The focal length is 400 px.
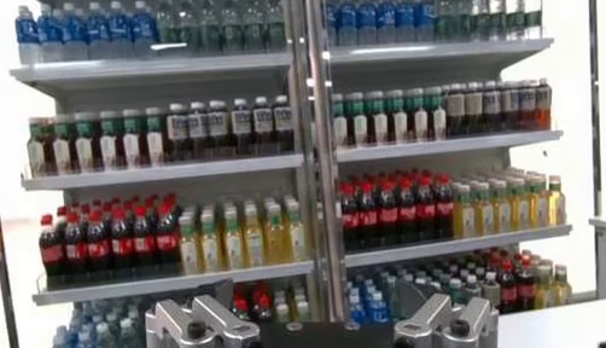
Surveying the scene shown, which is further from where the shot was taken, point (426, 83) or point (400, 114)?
point (426, 83)

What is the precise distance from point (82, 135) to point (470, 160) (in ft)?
5.075

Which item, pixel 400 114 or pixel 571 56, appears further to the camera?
pixel 571 56

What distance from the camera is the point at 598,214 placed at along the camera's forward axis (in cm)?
138.9

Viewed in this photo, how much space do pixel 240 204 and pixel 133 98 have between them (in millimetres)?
622

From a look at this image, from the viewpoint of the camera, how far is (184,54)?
1325 millimetres

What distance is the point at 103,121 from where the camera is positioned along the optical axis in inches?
49.09

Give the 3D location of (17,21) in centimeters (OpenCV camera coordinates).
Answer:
(-88.4, -47.2, 121.5)

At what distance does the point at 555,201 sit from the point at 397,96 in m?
0.713

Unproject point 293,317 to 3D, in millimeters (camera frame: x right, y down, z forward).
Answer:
(-32, 494, 1357)

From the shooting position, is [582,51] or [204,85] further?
[582,51]

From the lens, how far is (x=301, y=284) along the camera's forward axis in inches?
59.63

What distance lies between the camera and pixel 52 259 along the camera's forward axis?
120.2 cm

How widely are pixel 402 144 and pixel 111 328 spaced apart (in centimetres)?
113.8

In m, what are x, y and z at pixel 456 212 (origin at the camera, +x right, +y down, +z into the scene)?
(0.554, 0.138, 1.446)

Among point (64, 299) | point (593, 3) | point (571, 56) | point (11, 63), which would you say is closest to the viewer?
point (64, 299)

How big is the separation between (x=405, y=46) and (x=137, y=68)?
35.89 inches

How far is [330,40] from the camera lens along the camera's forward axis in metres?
1.415

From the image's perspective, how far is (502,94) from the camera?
147.2cm

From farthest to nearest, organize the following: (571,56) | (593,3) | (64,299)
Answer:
(571,56) > (593,3) > (64,299)

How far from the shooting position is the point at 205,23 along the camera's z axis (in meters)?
1.307

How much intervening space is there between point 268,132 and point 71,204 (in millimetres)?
813

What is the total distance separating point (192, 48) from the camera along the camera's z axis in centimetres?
132.6
